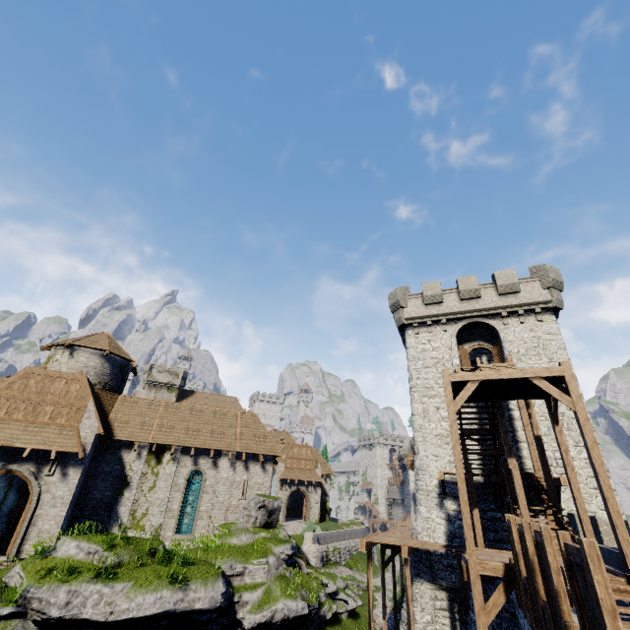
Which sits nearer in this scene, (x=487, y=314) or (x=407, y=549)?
(x=407, y=549)

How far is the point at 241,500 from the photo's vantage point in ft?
74.0

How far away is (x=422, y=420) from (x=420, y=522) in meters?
5.80

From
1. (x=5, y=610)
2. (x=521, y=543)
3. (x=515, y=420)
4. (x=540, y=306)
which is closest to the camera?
(x=521, y=543)

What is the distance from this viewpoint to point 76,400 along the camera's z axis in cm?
1883

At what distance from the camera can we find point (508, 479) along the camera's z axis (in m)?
14.2

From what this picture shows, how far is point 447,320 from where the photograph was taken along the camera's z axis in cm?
2364

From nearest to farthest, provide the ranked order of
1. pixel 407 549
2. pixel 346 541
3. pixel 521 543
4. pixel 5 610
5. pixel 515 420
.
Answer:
pixel 521 543 → pixel 5 610 → pixel 407 549 → pixel 515 420 → pixel 346 541

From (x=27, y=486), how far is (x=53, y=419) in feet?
36.8

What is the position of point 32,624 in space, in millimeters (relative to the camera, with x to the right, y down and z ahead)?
(-9660, 10604, 10789)

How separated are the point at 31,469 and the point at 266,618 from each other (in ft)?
46.8

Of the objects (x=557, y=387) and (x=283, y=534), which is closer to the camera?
(x=557, y=387)

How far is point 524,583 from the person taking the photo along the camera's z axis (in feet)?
24.3

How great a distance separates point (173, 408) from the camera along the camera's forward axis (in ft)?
80.2

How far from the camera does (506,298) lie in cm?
2241

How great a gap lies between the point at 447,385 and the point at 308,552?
27.0m

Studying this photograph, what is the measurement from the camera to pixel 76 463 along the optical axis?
17.5 m

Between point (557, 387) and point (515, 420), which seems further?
point (515, 420)

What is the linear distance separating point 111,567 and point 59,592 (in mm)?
1702

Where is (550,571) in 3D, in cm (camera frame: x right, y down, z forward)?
(353, 384, 472)

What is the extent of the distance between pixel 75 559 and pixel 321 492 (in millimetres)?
37597

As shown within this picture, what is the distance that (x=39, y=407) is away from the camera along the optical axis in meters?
18.0

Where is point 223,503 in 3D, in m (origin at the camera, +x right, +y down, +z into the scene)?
(-6.33, 13.10, 21.89)
